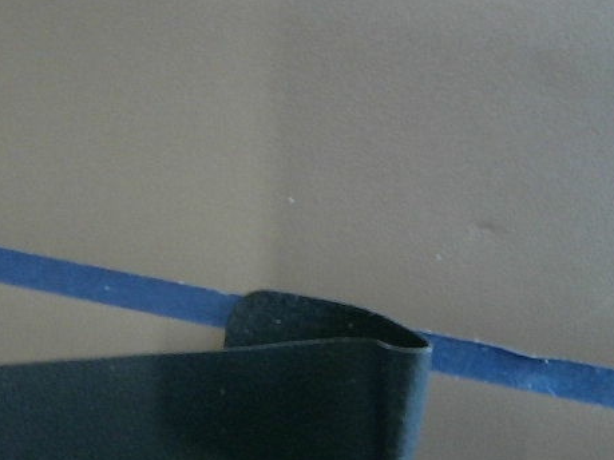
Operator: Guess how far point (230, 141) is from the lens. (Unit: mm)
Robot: I'd say 168 mm.
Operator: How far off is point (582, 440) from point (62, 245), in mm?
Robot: Estimated: 150 mm.
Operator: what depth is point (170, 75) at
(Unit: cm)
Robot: Depth: 16.9 cm.
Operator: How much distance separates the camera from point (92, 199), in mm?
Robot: Roughly 175 mm.
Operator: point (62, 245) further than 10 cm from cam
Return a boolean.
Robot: True
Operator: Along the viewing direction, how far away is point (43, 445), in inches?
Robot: 7.0 in.
